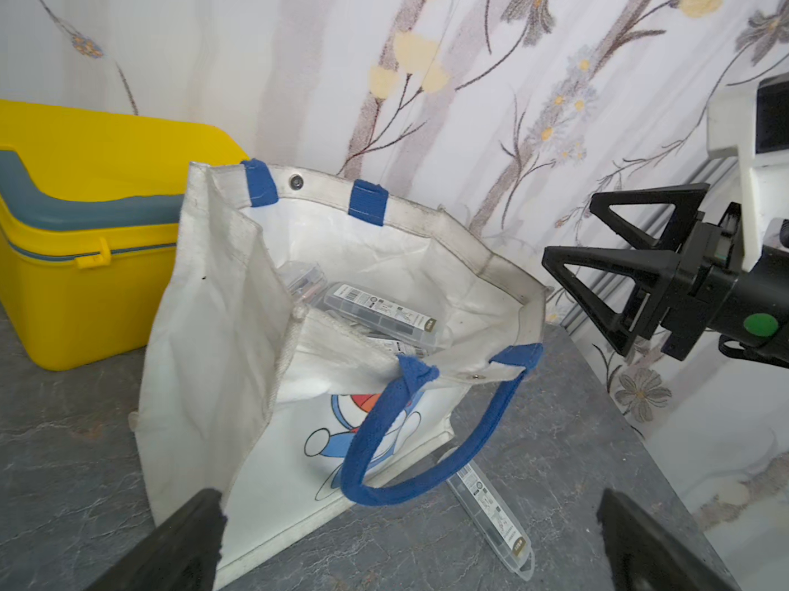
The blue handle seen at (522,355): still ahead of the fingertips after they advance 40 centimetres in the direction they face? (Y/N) N
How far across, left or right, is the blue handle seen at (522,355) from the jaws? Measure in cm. 9.1 centimetres right
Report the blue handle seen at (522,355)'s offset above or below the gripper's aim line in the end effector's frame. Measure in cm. 9.1 centimetres down
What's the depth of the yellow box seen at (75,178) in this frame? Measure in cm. ~26.6 centimetres
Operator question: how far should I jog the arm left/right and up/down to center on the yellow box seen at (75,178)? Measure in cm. 23.8 centimetres left, 3.7 centimetres up
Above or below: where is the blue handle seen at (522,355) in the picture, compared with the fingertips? above
